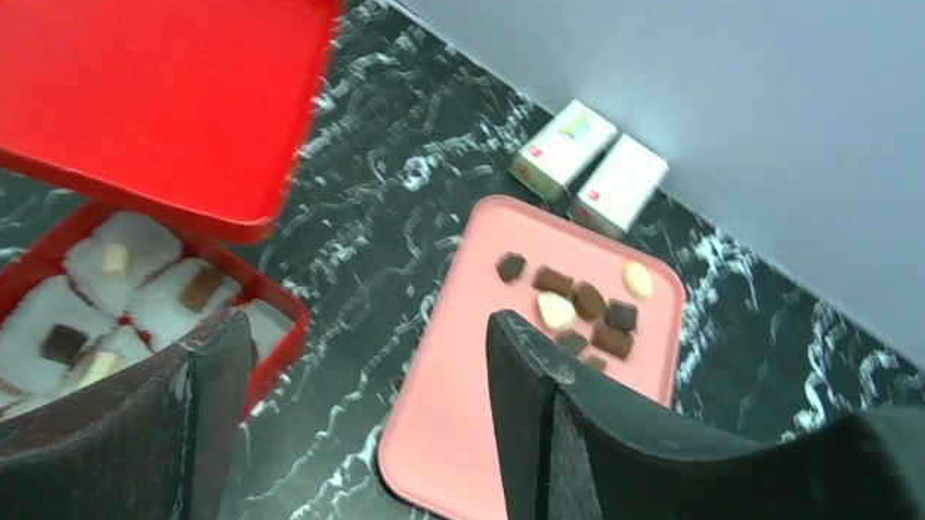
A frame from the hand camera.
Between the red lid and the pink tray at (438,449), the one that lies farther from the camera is the pink tray.
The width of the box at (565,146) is 2.4 in.
